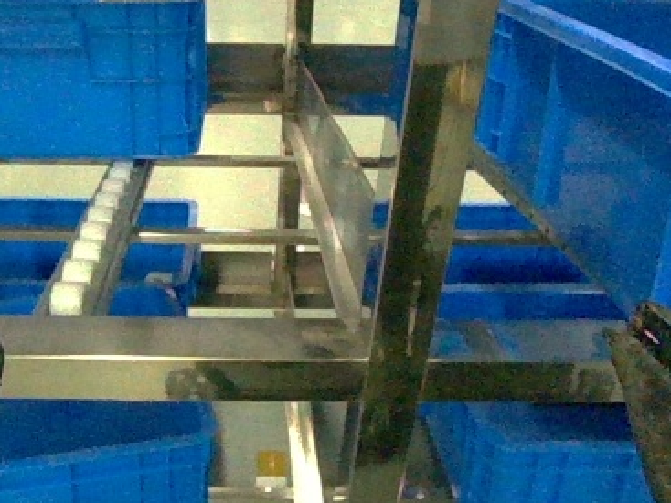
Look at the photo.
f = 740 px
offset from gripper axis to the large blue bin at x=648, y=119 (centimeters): 23.9 right and 13.5 down
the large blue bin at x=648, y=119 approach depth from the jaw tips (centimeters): 33.6
